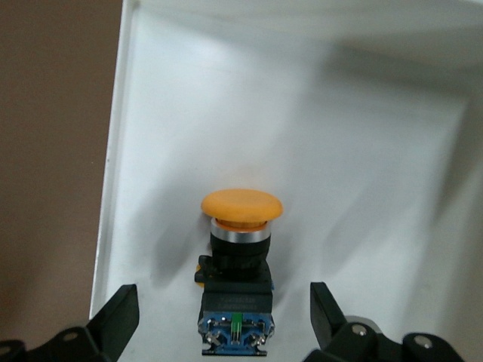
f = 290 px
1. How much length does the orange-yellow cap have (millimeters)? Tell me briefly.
Probably 42 mm.
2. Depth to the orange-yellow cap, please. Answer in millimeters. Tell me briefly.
Close to 142 mm.
